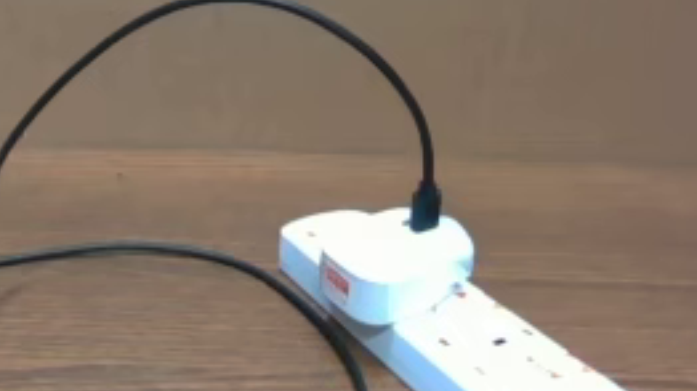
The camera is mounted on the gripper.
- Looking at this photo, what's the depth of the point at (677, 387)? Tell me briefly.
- The depth is 42.8 cm.
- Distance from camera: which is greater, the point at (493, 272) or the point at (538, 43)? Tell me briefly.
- That's the point at (538, 43).
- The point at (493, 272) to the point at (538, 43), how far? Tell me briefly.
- Just about 19.6 cm.
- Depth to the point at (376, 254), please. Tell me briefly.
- Estimated at 40.4 cm.
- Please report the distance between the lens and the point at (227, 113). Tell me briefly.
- Close to 61.6 cm.
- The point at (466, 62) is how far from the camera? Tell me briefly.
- It's 62.3 cm away.
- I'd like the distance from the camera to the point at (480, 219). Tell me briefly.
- The point at (480, 219) sits about 56.3 cm away.
